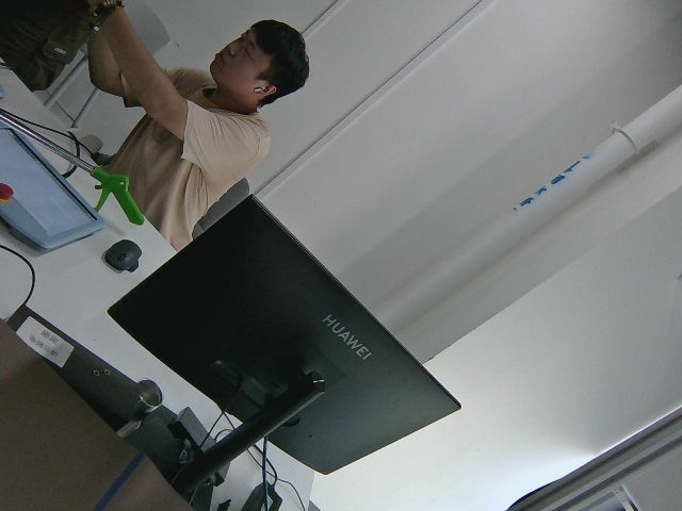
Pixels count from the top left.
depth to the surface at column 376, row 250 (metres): 2.58
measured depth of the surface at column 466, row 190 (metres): 2.46
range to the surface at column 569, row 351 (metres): 1.92
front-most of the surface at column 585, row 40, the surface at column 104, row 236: surface at column 104, row 236
